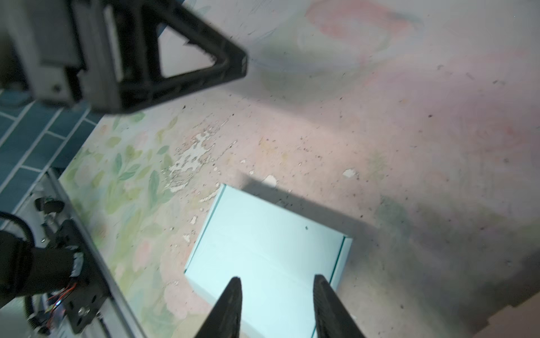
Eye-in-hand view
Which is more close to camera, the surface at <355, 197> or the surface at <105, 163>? The surface at <355, 197>, by the look of it.
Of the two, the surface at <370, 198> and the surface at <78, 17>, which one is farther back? Looks like the surface at <370, 198>.
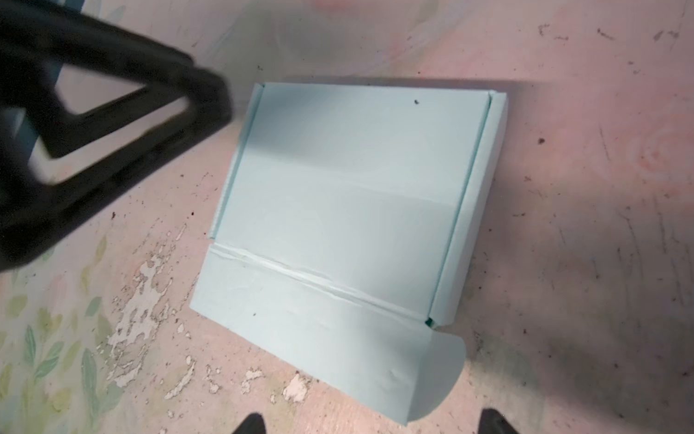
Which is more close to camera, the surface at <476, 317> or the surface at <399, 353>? The surface at <399, 353>, by the look of it.
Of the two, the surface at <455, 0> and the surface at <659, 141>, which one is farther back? Looks like the surface at <455, 0>.
